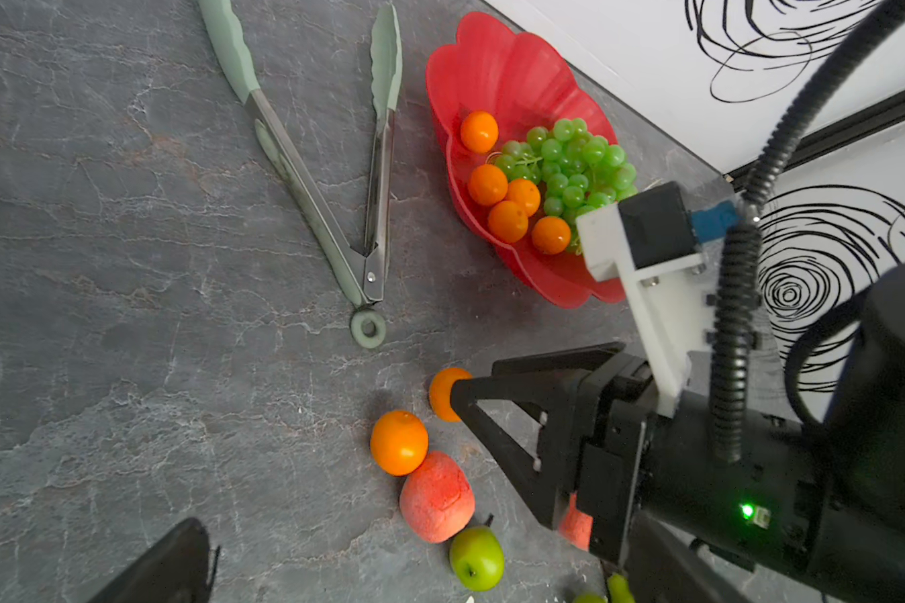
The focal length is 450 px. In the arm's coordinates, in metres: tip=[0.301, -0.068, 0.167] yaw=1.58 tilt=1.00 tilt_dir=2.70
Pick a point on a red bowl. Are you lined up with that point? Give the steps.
Red bowl: pixel (503, 74)
Spot straight below the gripper: (226, 509)
Gap right in the picture: about 0.188 m
Gap up in the picture: about 0.339 m
Picture right, in the arm's axes = (cos(yaw), sin(yaw)) = (cos(1.58), sin(1.58)) = (-0.009, 1.000)
Picture up, in the arm's axes = (-sin(yaw), cos(yaw)) = (-1.000, -0.009)
Move = gap right * picture right + gap up * picture up = 0.188 * (-0.009, 1.000) + 0.339 * (-1.000, -0.009) = (-0.341, 0.185) m
New position = tip + move = (0.301, -0.068) + (-0.341, 0.185) = (-0.040, 0.117) m
Distance to move = sqrt((-0.341)^2 + 0.185^2) = 0.388 m
Lined up (within 0.02 m)? 0.388 >= 0.02, so no
